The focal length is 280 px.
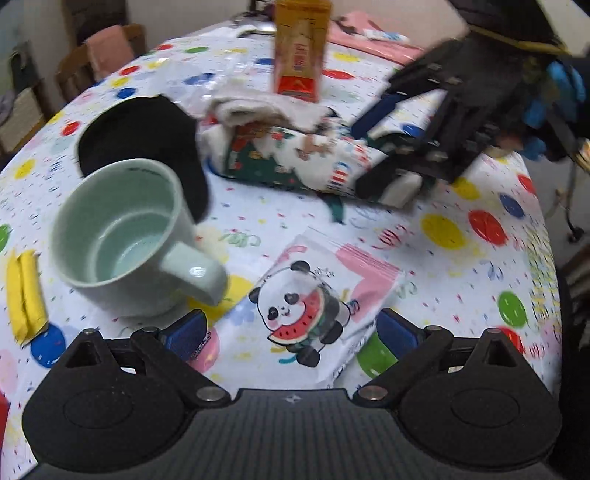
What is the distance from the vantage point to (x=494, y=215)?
241 millimetres

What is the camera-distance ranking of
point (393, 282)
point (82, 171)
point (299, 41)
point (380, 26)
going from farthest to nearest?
1. point (380, 26)
2. point (299, 41)
3. point (82, 171)
4. point (393, 282)

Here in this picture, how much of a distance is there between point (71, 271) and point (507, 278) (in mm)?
335

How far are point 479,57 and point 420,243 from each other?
0.512 feet

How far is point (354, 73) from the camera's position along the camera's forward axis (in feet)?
1.292

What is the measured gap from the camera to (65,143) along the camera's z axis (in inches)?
10.55

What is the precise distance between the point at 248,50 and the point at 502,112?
491mm

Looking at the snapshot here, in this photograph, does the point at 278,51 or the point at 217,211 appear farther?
the point at 278,51

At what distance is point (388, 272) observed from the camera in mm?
163

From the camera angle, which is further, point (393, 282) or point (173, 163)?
point (173, 163)

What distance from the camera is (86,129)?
0.174 meters

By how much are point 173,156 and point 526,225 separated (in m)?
0.384

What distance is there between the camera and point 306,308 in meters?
0.143

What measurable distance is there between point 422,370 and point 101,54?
1133mm

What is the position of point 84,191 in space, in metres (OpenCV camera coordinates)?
(-0.129, -0.035, 0.134)

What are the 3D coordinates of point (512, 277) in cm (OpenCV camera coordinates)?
(21.1, 2.9, 20.1)

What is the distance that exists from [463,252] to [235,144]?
0.216 meters

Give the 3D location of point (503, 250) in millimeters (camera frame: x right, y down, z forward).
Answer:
(211, 4, 216)

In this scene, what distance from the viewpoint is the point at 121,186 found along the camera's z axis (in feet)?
0.493

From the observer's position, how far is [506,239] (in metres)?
0.225

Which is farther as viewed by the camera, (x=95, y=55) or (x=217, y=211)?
(x=95, y=55)

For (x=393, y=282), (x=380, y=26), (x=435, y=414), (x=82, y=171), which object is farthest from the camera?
(x=380, y=26)

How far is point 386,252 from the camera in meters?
0.207
